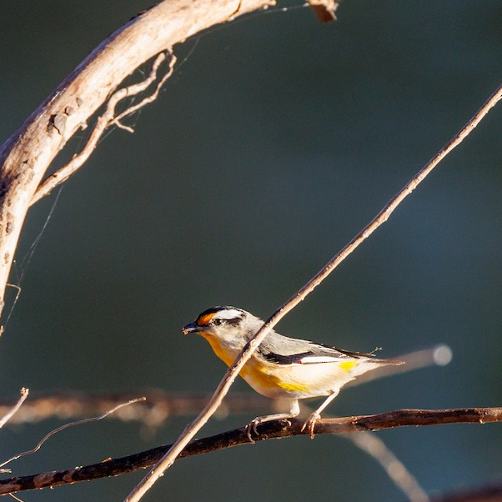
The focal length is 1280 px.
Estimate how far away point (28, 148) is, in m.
0.44
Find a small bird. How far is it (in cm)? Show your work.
Position in the image: (282, 362)
Edges: (186, 325), (400, 363)
Size in pixels = √((400 - 186)² + (363 - 325)²) = 217 px
Real size ≈ 11.0 cm
Depth = focal length × real size / size in pixels = 1280 × 11.0 / 217 = 64.9 cm
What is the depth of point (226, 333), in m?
0.68
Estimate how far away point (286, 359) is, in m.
0.64
